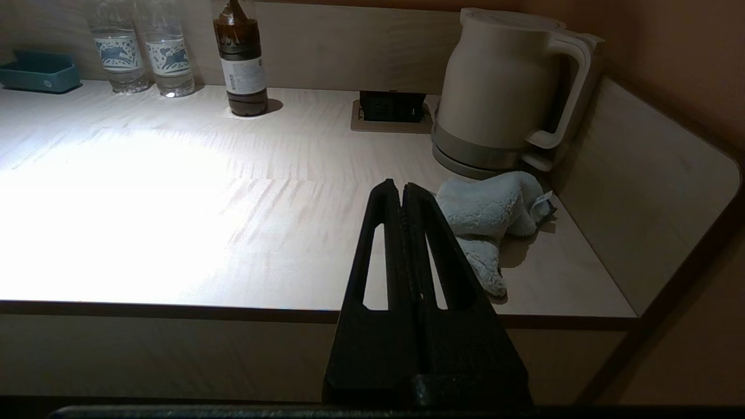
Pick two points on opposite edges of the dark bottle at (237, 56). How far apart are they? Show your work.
Actual size ~ 6.0 cm
Opposite edges: (221, 60), (260, 52)
Apparent size = sqrt((260 - 221)**2 + (60 - 52)**2) = 40 px
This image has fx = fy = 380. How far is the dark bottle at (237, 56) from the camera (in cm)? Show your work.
Distance = focal length * actual size / apparent size = 380 * 6.0 / 40 = 57.0 cm
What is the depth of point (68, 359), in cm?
36.6
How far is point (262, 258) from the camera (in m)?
0.373
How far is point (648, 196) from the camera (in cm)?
33.1
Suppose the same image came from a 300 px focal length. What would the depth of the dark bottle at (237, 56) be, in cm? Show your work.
Distance = focal length * actual size / apparent size = 300 * 6.0 / 40 = 45.0 cm
